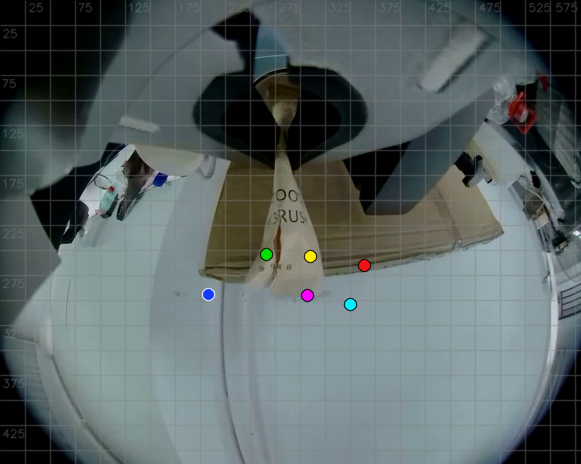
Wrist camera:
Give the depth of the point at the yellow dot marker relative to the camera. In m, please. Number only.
0.090
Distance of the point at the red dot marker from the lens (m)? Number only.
0.118
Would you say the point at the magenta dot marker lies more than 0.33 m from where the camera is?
no
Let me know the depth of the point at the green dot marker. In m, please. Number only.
0.087
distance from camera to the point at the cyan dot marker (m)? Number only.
0.137
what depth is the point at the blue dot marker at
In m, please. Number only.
0.125
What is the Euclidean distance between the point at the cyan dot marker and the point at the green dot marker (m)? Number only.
0.118
